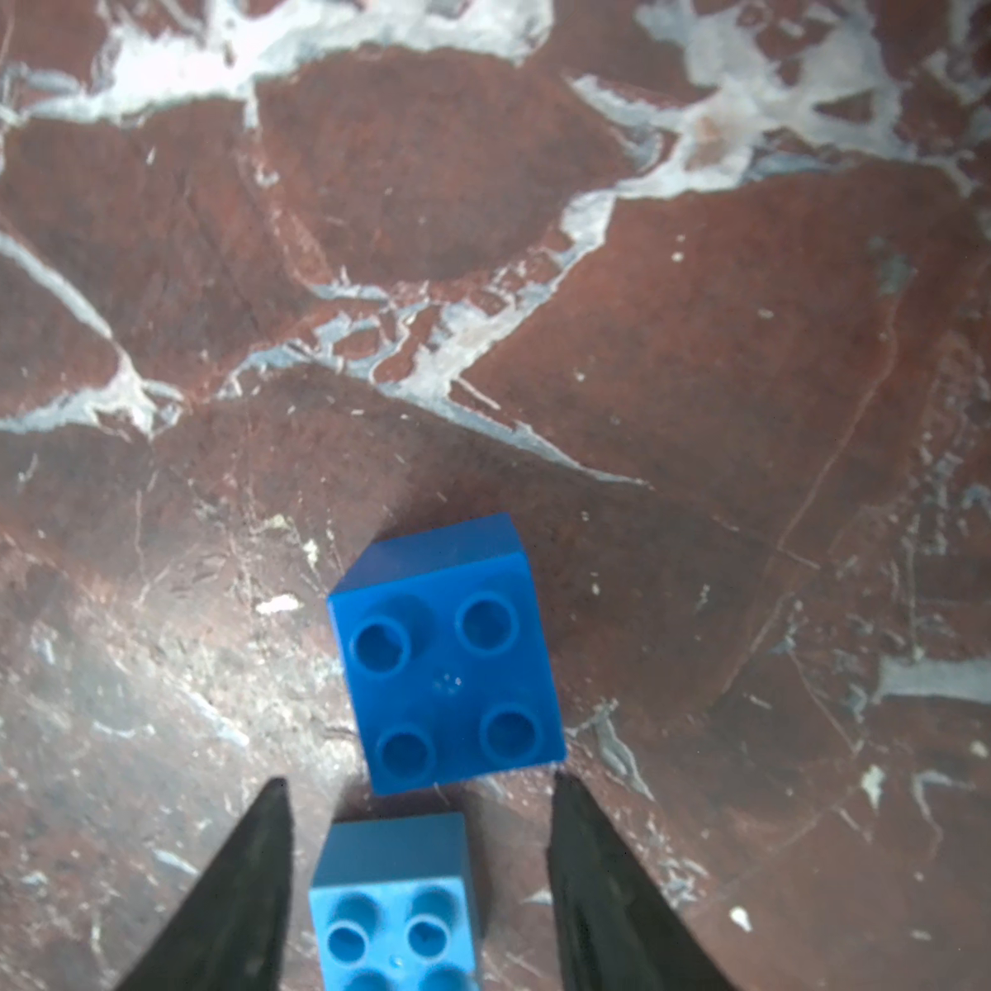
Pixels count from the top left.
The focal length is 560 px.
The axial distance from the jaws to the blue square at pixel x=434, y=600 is 8 millimeters.
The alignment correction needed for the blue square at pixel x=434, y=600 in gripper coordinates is 2 millimeters to the right and 34 millimeters up.
